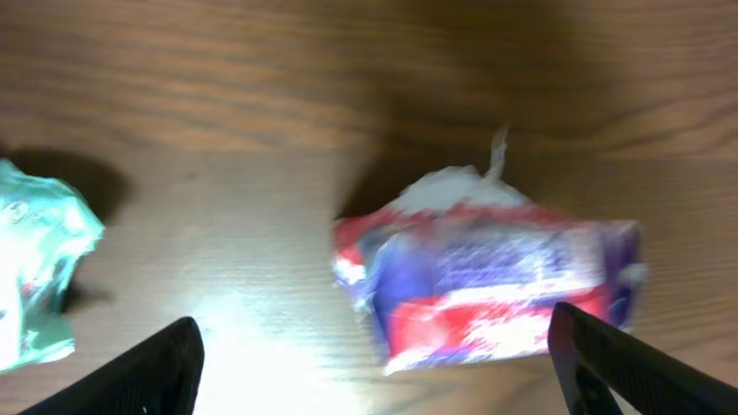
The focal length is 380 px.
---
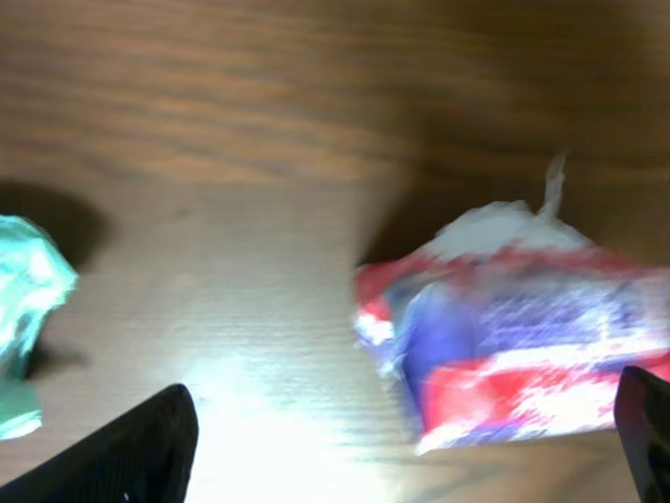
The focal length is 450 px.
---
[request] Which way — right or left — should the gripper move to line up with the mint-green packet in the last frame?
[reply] Left.
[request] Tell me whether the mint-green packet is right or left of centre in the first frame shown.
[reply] Left.
